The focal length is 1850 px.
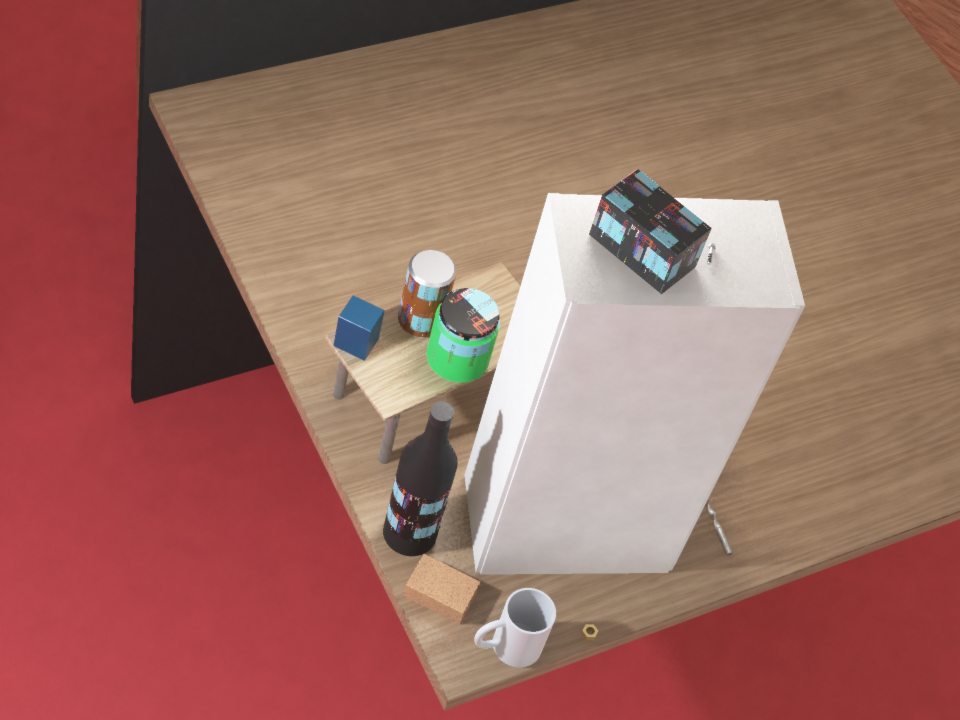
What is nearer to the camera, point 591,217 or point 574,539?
point 591,217

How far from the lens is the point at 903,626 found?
144.36 inches

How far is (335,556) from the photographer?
11.633 ft

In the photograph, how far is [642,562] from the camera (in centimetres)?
257.6

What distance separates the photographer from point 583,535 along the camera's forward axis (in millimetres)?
2497

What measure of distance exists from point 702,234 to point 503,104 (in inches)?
42.99

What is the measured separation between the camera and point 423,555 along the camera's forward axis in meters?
2.52

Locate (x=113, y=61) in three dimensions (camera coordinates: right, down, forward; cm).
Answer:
(-83.3, -67.8, 420.5)

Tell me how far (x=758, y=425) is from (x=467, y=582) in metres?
0.56

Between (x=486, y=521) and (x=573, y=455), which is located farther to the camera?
(x=486, y=521)

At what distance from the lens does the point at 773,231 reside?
218.4 centimetres

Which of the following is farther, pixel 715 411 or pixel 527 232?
pixel 527 232

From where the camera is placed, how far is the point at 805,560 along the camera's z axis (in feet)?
8.73

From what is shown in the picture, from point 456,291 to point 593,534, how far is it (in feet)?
1.24

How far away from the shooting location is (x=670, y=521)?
2.49m

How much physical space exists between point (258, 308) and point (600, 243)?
793 mm

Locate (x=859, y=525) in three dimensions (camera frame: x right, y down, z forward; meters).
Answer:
(0.556, 0.243, 2.712)
